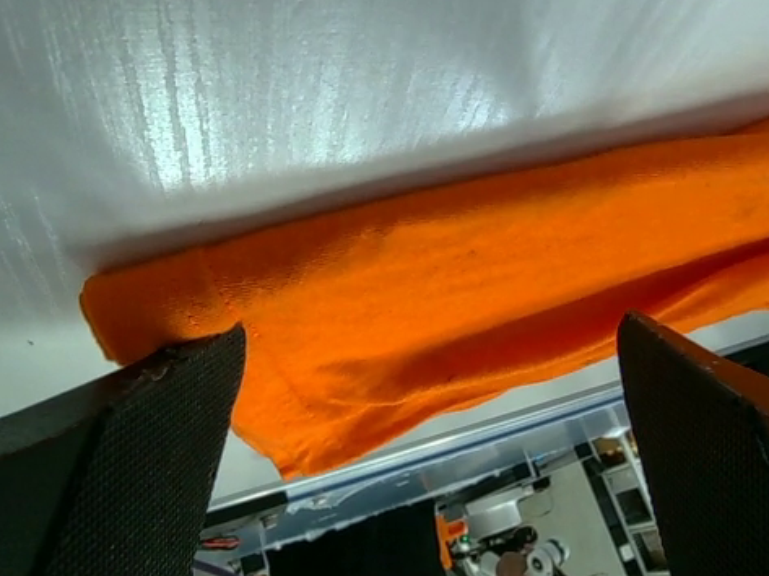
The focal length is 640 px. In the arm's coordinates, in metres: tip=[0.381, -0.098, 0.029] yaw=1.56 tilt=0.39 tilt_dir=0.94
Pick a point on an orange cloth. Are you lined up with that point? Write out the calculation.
Orange cloth: pixel (399, 311)
Spot straight below the gripper: (413, 285)
Offset right in the image: about -0.004 m
Offset up in the image: about -0.016 m
Image right, in the arm's axes = (cos(yaw), sin(yaw)) = (cos(1.56), sin(1.56)) = (0.011, 1.000)
Image up, in the arm's axes = (-sin(yaw), cos(yaw)) = (-1.000, 0.011)
Move = offset right * image right + offset up * image up = -0.004 * (0.011, 1.000) + (-0.016) * (-1.000, 0.011) = (0.016, -0.004) m
New position = tip + move = (0.381, -0.098) + (0.016, -0.004) = (0.397, -0.102) m
Length of the move = sqrt(0.016^2 + (-0.004)^2) = 0.016 m
Lined up (within 0.02 m)? 0.016 < 0.02, so yes
